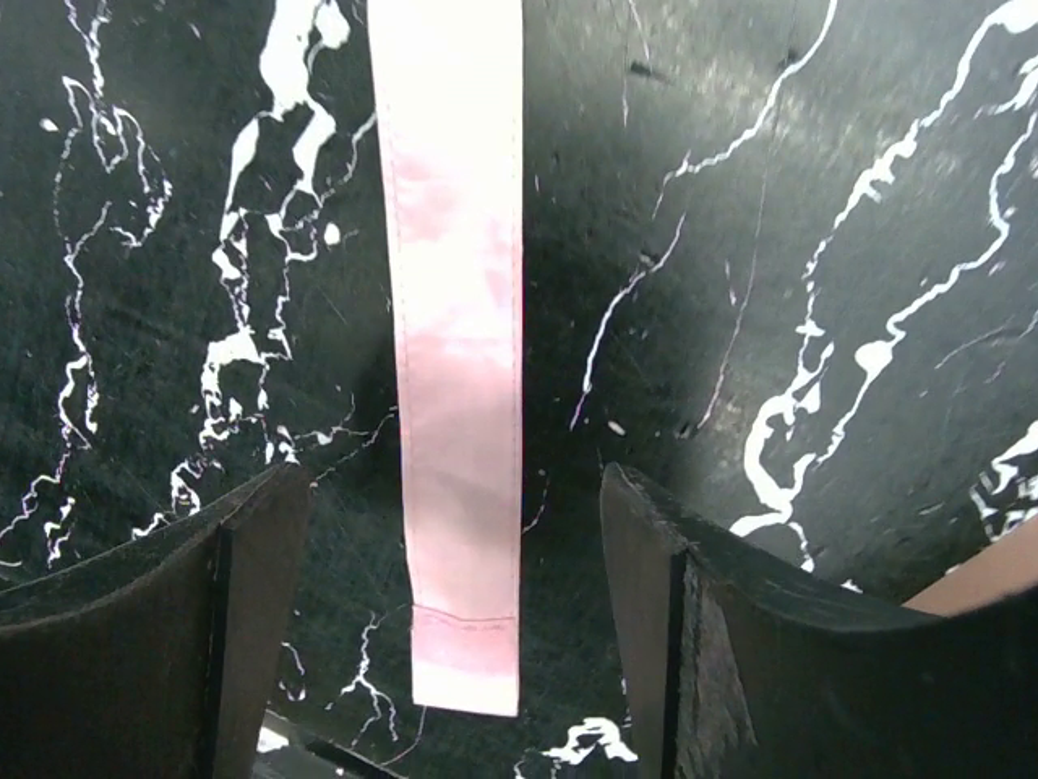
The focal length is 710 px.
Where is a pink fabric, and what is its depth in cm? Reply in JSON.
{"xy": [445, 41], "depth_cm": 14.4}
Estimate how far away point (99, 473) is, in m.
0.196
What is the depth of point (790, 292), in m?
0.150
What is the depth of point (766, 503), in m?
0.167
